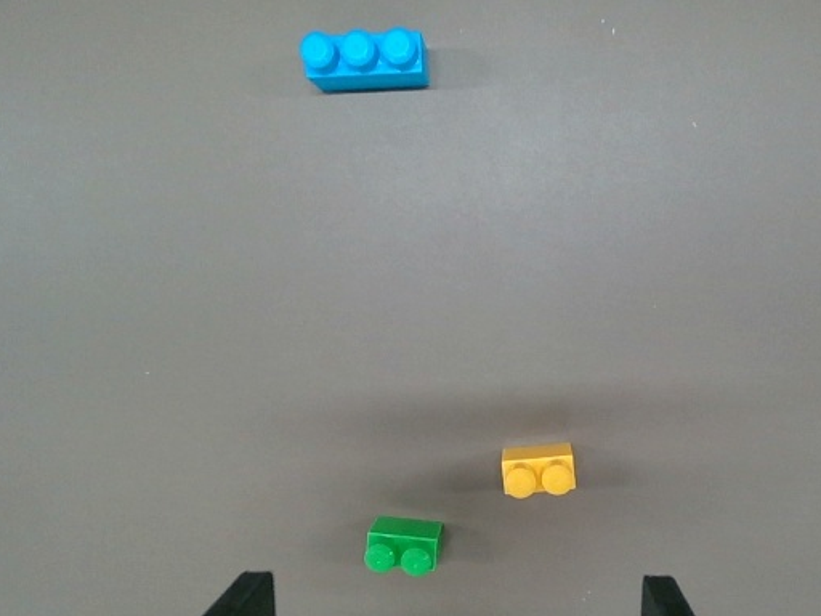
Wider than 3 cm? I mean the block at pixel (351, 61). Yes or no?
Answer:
Yes.
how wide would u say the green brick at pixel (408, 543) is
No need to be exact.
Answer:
6 cm.
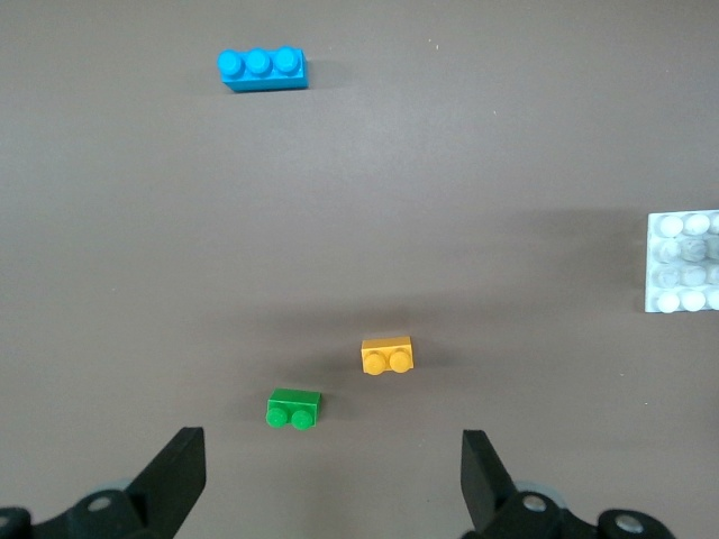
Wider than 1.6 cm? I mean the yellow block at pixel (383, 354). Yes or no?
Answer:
Yes.
